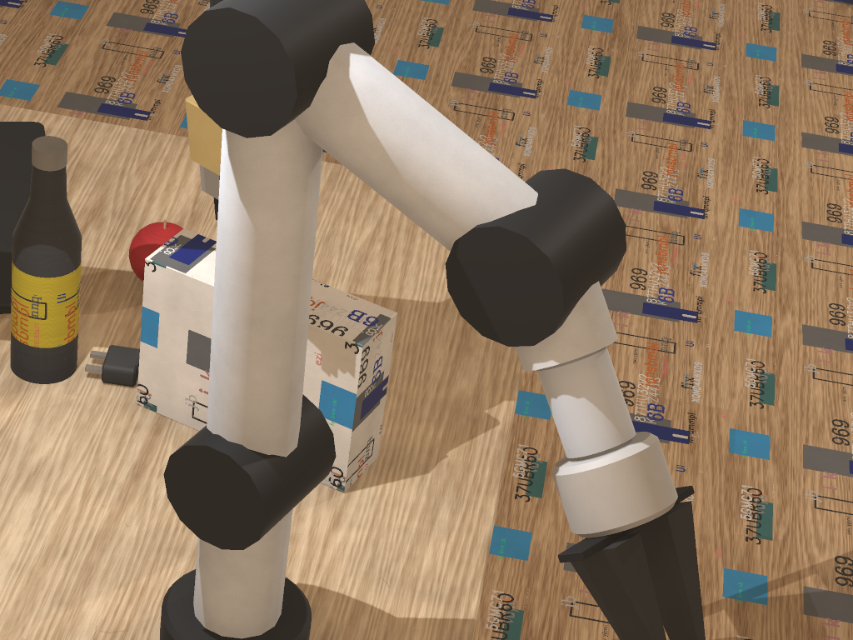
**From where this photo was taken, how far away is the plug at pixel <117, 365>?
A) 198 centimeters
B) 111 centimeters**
A

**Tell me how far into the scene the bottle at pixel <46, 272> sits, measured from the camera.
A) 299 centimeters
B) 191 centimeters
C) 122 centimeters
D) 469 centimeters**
B

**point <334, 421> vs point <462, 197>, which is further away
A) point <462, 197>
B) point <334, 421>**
B

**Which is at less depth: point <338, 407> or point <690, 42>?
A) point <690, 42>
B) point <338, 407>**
B

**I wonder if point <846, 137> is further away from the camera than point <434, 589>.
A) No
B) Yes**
B

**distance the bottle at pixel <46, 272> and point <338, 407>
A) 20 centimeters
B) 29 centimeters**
B

